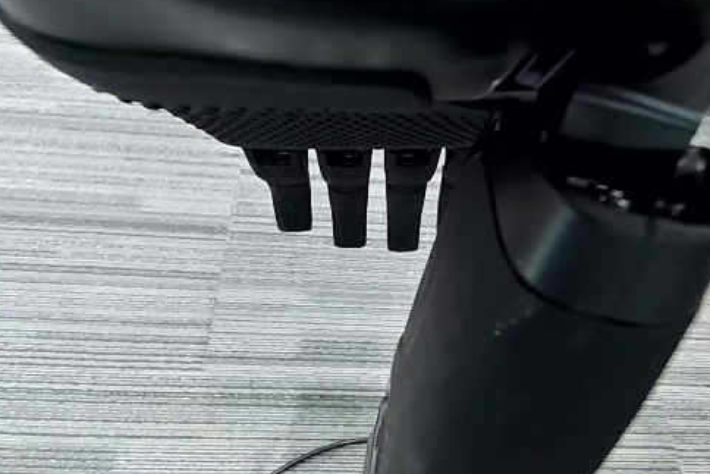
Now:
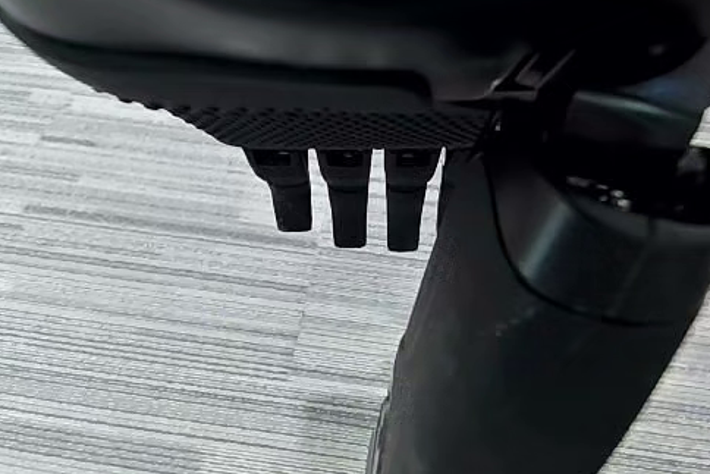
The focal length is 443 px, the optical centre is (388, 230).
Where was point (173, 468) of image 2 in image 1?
[85, 471]
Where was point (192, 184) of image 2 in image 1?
[89, 175]
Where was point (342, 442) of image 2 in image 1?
[262, 424]
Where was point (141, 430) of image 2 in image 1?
[47, 436]
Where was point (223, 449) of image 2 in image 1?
[138, 446]
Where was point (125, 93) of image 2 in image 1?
on the gripper
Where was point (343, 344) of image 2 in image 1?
[260, 327]
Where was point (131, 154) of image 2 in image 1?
[17, 147]
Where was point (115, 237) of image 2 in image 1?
[4, 237]
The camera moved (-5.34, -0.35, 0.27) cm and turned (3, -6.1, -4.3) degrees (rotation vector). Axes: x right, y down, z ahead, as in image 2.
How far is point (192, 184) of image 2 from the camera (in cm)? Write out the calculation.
Same point in image 1: (89, 175)
Lens distortion: small
Without the rotation = (89, 175) rotated by (-3, 6.1, 4.3) degrees = (158, 182)
Disparity in x = 158 - 192 = -34 px
Pixels from centre = 158 - 388 = -230 px
Depth = (focal length × move right - pixels from centre × move ahead) / disparity = (443 × (-5.34) - (-230) × 0.27) / (-34) = (-2365.62 - (-62.1)) / (-34) = -2303.52 / (-34) = 67.8 cm
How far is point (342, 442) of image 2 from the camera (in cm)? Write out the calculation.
Same point in image 1: (262, 424)
Lens distortion: small
Without the rotation = (262, 424) rotated by (-3, 6.1, 4.3) degrees = (294, 438)
Disparity in x = 294 - 342 = -48 px
Pixels from centre = 294 - 388 = -94 px
Depth = (focal length × move right - pixels from centre × move ahead) / disparity = (443 × (-5.34) - (-94) × 0.27) / (-48) = (-2365.62 - (-25.38)) / (-48) = -2340.24 / (-48) = 48.8 cm
